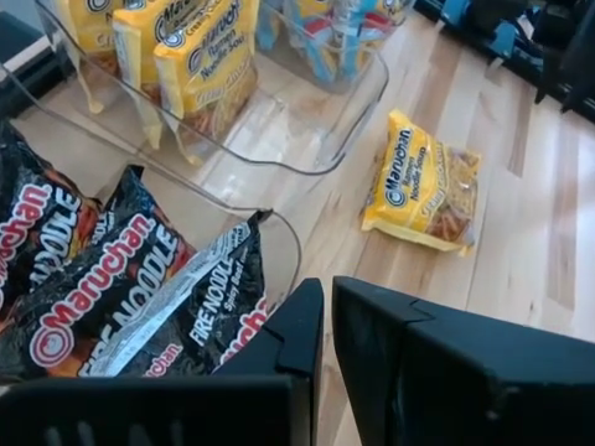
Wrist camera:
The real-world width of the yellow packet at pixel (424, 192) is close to 10.7 cm.
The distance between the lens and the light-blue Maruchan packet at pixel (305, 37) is 44.6 cm.
